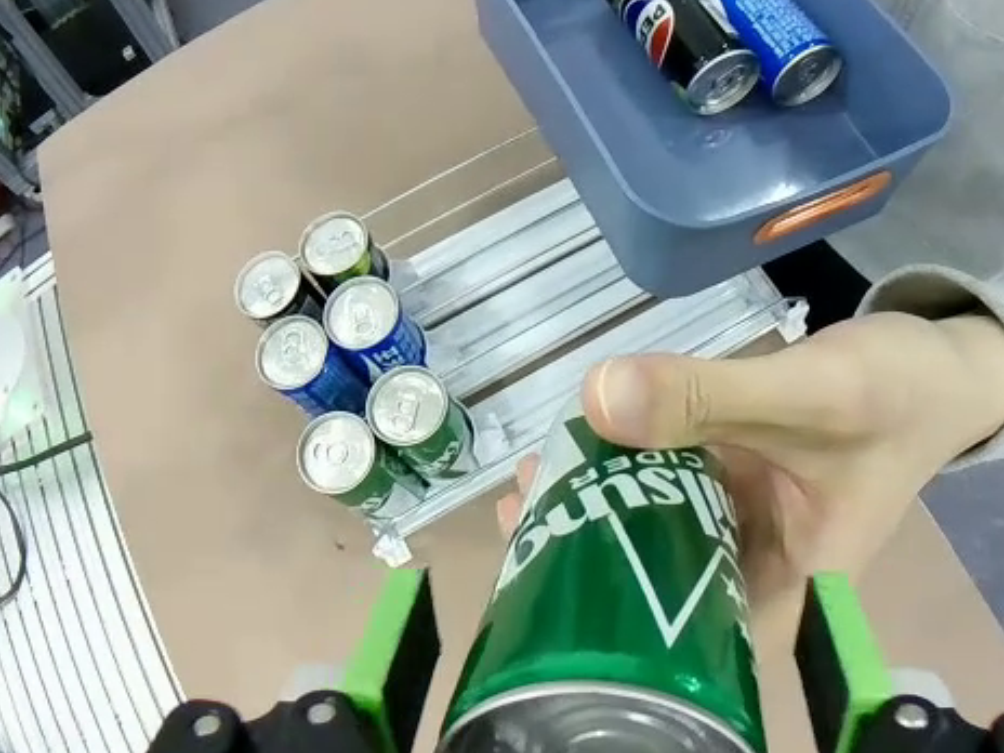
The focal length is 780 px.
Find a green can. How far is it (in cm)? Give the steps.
Position in the image: (342, 464)
Edges: (329, 494), (382, 445)
Apparent size = sqrt((382 - 329)^2 + (494 - 445)^2) = 72 px
True size ≈ 4.5 cm
Depth = focal length * true size / apparent size = 780 * 4.5 / 72 = 48.8 cm
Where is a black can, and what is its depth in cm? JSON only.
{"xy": [684, 42], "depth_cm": 42.5}
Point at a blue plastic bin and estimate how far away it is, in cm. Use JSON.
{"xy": [695, 197], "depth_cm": 43.4}
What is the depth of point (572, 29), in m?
0.476
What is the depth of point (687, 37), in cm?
42.5
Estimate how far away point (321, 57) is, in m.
0.748
